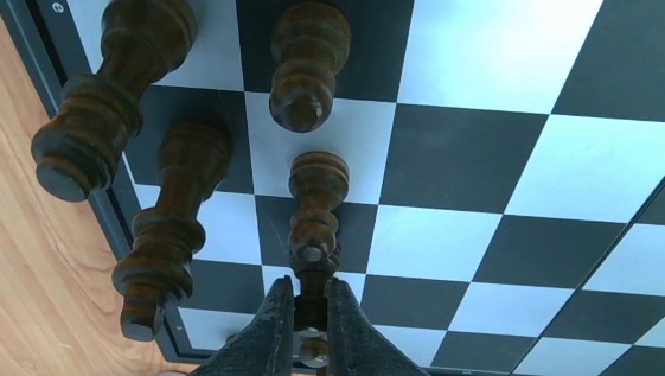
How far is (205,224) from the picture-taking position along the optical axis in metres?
0.158

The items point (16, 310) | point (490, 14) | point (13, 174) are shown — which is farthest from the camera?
point (16, 310)

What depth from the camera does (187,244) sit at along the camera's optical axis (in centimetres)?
10.9

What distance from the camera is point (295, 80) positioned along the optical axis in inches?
3.58

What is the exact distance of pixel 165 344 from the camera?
222 millimetres

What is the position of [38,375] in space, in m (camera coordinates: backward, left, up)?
(-0.314, 0.189, -0.120)

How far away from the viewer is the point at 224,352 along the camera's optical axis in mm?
86

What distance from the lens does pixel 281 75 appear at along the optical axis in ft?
0.306

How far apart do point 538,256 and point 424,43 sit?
0.085m

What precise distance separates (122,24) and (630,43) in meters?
0.100

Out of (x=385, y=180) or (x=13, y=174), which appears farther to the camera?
(x=13, y=174)

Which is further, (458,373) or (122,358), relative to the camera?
(122,358)

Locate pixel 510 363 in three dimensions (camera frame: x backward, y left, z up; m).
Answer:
(-0.218, -0.077, -0.076)

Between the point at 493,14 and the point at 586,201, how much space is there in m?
0.064

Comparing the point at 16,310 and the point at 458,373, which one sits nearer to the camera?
the point at 458,373

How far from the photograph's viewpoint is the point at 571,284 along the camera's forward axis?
171 mm

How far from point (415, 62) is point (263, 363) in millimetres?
70

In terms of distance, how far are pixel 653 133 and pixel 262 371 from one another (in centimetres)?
10.5

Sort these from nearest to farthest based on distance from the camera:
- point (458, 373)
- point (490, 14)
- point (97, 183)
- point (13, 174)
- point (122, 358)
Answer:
1. point (97, 183)
2. point (490, 14)
3. point (13, 174)
4. point (458, 373)
5. point (122, 358)

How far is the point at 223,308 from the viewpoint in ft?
0.648

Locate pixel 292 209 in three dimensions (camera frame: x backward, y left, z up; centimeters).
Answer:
(-15.1, 1.2, -0.6)

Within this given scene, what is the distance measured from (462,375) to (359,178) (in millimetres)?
136

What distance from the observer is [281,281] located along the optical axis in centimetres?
13.5
